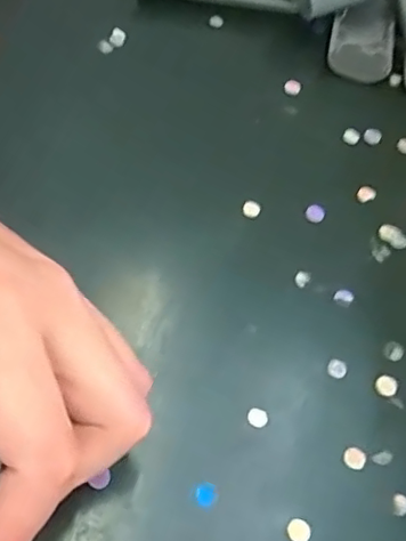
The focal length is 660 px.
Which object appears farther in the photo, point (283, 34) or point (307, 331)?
point (283, 34)

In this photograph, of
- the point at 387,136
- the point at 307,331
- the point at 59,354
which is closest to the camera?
the point at 59,354

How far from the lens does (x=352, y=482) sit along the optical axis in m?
0.251

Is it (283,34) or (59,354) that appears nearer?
(59,354)

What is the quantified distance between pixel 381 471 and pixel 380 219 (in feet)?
0.376

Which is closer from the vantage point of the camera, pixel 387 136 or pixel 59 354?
pixel 59 354

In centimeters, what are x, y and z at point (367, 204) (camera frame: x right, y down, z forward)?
(7.6, -3.1, 31.6)

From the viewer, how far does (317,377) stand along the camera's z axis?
0.269 metres

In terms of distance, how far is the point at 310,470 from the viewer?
0.249 metres

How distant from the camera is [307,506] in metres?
0.243

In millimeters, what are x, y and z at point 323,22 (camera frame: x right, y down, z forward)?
(63, -132, 349)

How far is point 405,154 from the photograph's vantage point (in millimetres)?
332

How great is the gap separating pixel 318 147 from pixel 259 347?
12.4 cm

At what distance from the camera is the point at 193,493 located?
0.779 feet

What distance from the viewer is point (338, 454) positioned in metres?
0.254

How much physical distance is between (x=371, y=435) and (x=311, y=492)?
3.3cm

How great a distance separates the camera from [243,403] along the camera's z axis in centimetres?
25.9

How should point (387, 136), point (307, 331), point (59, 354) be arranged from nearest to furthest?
point (59, 354)
point (307, 331)
point (387, 136)

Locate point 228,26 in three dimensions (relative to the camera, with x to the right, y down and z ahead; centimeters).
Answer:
(1.4, -13.6, 36.1)

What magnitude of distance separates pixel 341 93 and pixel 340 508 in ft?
0.680

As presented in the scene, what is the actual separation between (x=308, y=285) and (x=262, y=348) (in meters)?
0.037

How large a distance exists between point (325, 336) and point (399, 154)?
0.111 meters

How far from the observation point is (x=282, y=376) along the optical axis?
266 mm
